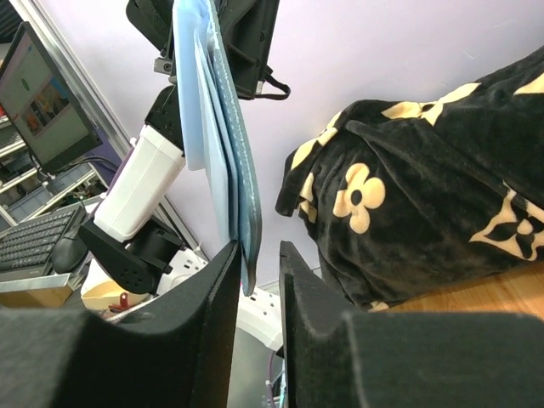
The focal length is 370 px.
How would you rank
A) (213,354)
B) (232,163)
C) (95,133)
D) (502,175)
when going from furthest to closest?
(95,133), (502,175), (232,163), (213,354)

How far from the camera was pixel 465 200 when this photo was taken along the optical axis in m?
0.514

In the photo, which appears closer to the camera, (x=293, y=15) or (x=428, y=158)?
(x=428, y=158)

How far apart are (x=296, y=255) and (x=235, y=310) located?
2.8cm

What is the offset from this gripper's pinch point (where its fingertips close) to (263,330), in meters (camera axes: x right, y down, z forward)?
(-0.008, 0.158, 0.362)

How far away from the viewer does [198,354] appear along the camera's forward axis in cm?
6.9

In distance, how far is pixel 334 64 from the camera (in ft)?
2.135

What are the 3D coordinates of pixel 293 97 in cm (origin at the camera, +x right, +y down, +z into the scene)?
(4.1, -20.1, 68.7)

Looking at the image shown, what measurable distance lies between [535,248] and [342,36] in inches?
17.79

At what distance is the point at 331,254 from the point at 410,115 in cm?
27.8

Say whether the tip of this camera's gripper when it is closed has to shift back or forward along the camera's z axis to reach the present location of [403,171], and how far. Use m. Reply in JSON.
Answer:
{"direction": "forward", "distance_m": 0.400}

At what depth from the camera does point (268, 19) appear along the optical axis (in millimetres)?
254

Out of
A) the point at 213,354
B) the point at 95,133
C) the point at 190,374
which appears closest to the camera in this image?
the point at 190,374

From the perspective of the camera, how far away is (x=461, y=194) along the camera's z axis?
514 millimetres

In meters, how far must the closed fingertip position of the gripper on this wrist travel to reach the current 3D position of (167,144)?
0.278

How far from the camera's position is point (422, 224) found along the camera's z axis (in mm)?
542

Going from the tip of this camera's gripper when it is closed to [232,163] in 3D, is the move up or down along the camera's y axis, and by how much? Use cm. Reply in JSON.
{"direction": "up", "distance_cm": 3.4}

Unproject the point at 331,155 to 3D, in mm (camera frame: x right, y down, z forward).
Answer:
(102, -83, 632)

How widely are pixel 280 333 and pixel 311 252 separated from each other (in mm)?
356

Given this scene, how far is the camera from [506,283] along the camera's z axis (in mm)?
589

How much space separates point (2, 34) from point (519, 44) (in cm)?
538.5

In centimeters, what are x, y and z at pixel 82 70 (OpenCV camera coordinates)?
(-36.3, -25.7, 69.8)

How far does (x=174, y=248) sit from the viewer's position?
0.527 meters

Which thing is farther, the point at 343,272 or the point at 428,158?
the point at 343,272

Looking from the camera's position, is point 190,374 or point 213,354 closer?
point 190,374

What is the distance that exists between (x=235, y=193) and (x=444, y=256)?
50.1 centimetres

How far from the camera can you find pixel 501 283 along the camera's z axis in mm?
593
